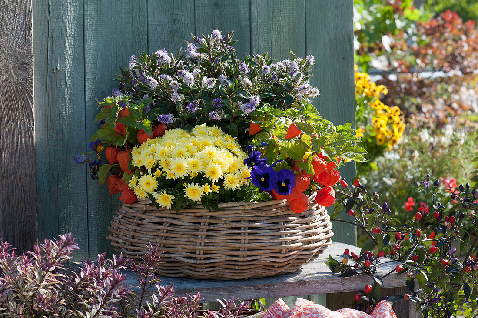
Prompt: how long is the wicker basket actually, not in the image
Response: Roughly 0.47 meters at its longest.

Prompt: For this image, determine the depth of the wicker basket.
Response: It's about 1.35 meters away.

